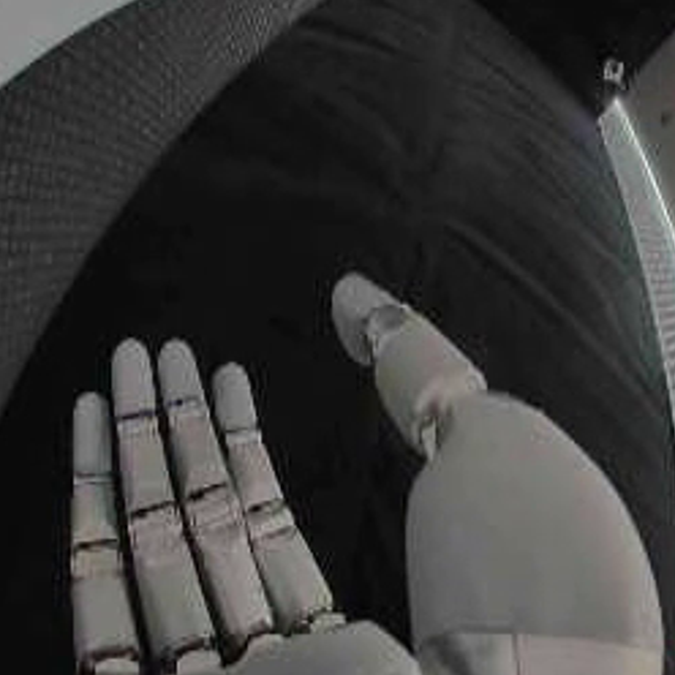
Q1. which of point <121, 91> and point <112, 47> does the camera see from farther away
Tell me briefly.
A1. Between point <121, 91> and point <112, 47>, the greater distance from the camera belongs to point <121, 91>.

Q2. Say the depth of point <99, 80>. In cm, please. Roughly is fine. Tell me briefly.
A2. Measured from the camera, point <99, 80> is 18 centimetres away.

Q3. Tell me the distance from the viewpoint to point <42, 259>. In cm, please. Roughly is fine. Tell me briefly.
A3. The z-distance from the camera to point <42, 259> is 20 centimetres.

